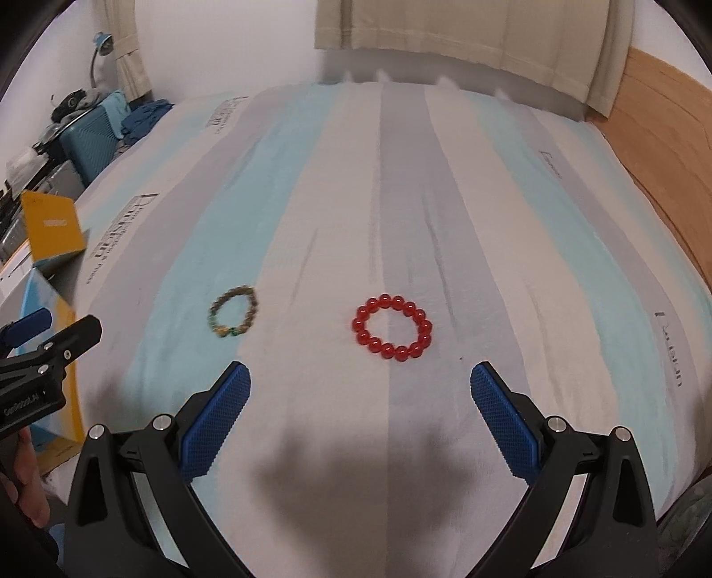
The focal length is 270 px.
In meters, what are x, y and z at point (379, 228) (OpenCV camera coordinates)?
(0.021, -0.085, 0.368)

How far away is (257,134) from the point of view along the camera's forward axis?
1.930 ft

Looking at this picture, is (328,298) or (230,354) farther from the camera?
(328,298)

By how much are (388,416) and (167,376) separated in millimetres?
230

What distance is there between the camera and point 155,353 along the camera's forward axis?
23.9cm

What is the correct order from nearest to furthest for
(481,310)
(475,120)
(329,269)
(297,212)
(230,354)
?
(230,354) → (481,310) → (329,269) → (297,212) → (475,120)

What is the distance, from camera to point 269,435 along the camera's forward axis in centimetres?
20.4

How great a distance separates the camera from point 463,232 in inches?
14.54

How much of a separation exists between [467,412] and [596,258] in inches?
14.91

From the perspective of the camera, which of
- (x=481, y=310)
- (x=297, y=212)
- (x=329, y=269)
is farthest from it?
(x=297, y=212)

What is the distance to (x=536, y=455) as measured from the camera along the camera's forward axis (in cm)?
5.5

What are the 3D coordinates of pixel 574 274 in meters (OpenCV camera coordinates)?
(0.321, -0.025, 0.328)

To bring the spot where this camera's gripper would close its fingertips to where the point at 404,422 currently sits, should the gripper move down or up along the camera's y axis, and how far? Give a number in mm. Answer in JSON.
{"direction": "down", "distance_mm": 78}

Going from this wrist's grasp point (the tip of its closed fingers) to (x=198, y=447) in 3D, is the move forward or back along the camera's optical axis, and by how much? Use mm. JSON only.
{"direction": "back", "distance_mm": 69}

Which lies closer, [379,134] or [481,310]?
[481,310]

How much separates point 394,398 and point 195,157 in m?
0.702

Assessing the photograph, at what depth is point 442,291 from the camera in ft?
0.997

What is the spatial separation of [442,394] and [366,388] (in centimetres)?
7.1

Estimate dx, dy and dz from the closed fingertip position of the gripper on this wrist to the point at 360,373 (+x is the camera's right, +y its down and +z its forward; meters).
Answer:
(-0.004, 0.040, 0.116)

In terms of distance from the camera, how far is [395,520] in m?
0.166

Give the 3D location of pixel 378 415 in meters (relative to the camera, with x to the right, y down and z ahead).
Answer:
(0.013, 0.108, 0.221)

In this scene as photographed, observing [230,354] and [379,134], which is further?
[379,134]

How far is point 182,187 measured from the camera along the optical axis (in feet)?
1.484

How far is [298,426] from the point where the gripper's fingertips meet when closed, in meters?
0.129

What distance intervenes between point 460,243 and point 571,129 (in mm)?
971

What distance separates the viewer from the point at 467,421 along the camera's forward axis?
0.715 feet

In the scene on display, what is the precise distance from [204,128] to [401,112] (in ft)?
2.040
